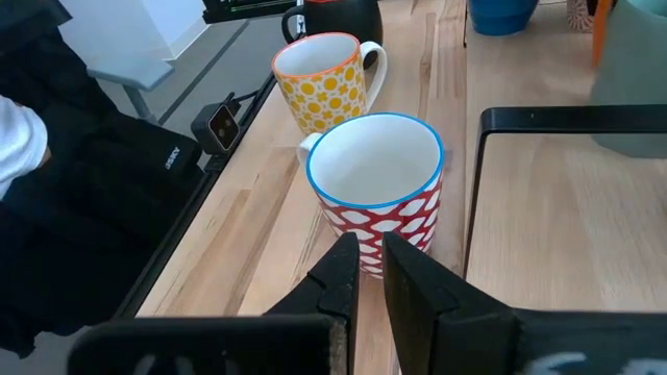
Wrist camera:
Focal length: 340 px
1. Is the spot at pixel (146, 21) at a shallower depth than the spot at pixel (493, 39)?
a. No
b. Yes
a
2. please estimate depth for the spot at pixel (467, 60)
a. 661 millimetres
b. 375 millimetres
b
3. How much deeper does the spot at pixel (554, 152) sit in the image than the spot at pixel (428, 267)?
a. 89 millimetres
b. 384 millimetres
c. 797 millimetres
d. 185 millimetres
d
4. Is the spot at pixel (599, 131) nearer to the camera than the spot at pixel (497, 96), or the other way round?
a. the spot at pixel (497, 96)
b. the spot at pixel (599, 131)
b
